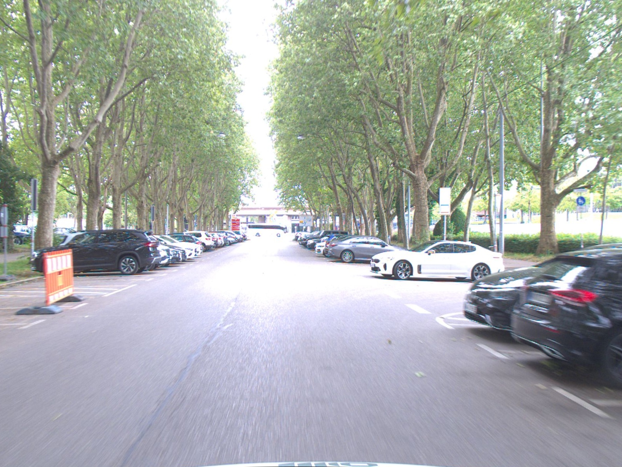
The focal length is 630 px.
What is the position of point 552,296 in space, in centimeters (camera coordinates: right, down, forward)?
(273, 68, 715)

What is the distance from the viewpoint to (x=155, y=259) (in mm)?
23262

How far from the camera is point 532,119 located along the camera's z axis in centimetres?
4438

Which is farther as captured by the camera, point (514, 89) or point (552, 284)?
point (514, 89)

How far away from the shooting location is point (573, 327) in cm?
673

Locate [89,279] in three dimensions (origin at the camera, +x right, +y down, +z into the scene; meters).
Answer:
(-7.97, 1.56, 22.36)

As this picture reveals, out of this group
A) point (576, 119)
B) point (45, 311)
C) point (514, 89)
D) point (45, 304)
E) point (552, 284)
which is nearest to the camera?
point (552, 284)

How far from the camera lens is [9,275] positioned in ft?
76.4

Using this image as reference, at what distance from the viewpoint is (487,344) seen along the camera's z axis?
9.00 metres

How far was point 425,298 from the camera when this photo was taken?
51.3ft

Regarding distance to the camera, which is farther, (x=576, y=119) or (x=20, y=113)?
(x=20, y=113)

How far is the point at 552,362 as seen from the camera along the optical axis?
25.0 feet

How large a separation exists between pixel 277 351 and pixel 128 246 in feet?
52.9

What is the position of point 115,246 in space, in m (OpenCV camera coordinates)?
(-7.25, 0.46, 23.10)

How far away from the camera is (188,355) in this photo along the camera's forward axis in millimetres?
7733

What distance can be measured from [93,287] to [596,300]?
15.0m

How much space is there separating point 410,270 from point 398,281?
0.82 meters

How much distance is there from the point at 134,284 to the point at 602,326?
15180 millimetres

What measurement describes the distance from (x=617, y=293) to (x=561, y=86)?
26.0 m

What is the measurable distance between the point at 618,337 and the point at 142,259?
19084 mm

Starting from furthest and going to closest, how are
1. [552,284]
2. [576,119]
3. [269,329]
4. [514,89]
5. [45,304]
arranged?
1. [514,89]
2. [576,119]
3. [45,304]
4. [269,329]
5. [552,284]

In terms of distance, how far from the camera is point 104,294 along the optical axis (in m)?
16.1

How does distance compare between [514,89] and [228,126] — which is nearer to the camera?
[514,89]
